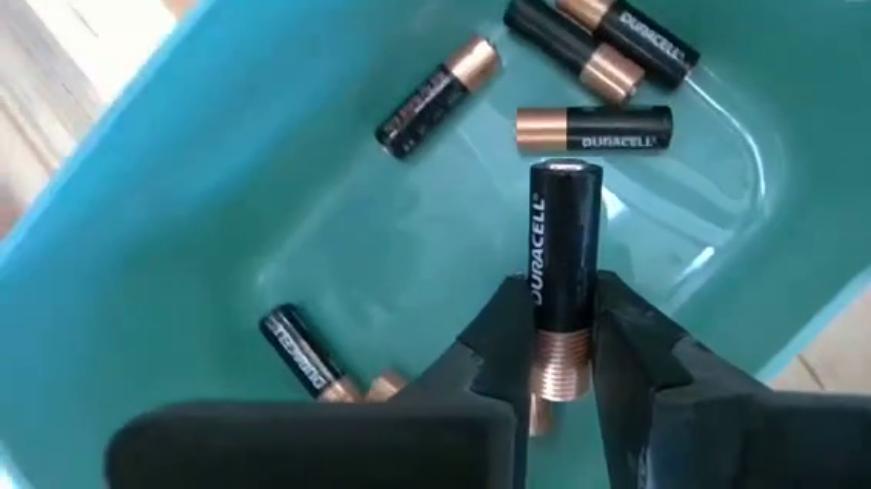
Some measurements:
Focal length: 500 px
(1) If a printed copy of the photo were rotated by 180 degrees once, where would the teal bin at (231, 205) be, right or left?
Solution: Right
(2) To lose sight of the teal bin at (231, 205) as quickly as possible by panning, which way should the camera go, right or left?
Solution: Right
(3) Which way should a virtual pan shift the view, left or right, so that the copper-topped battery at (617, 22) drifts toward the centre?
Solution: Right
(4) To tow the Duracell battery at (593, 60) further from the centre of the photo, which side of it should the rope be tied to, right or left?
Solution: Right
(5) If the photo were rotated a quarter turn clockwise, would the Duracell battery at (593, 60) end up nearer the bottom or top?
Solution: Bottom
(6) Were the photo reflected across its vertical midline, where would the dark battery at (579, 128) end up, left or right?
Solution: Left
